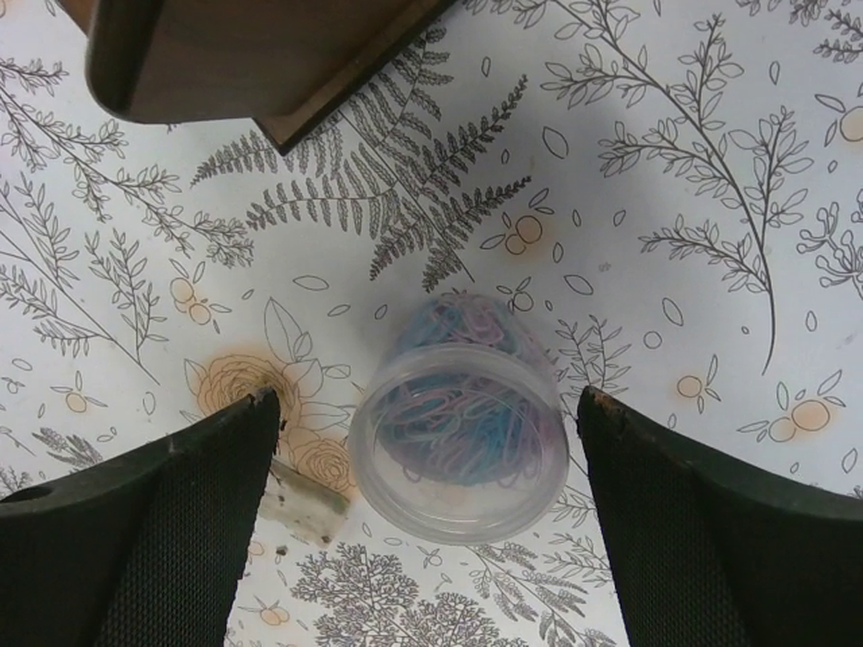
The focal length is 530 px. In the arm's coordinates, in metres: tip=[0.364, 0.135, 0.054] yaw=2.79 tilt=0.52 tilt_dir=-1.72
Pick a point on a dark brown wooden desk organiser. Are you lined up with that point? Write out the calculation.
Dark brown wooden desk organiser: at (169, 61)
Going straight down, the gripper lands at: (427, 397)
Offset right in the image ~ -0.030 m
Offset up in the image ~ 0.079 m
Image right, in the arm's axes = (cos(yaw), sin(yaw)) = (cos(2.79), sin(2.79)) = (-0.939, 0.344)
Image up, in the arm's axes = (-sin(yaw), cos(yaw)) = (-0.344, -0.939)
Move = offset right * image right + offset up * image up = -0.030 * (-0.939, 0.344) + 0.079 * (-0.344, -0.939) = (0.001, -0.085) m
Goal = tip + move = (0.364, 0.135) + (0.001, -0.085) = (0.365, 0.050) m
Distance to move = sqrt(0.001**2 + (-0.085)**2) = 0.085 m
Lined up (within 0.02 m)? 0.085 >= 0.02, so no
